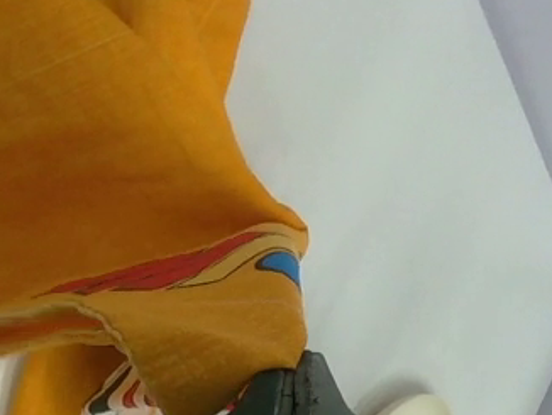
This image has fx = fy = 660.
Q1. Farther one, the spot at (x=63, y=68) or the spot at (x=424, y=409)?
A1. spot at (x=424, y=409)

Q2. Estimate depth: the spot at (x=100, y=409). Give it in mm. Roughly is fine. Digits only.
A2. 394

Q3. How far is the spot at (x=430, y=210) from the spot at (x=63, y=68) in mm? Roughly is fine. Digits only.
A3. 409

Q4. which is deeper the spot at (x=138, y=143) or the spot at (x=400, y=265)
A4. spot at (x=400, y=265)

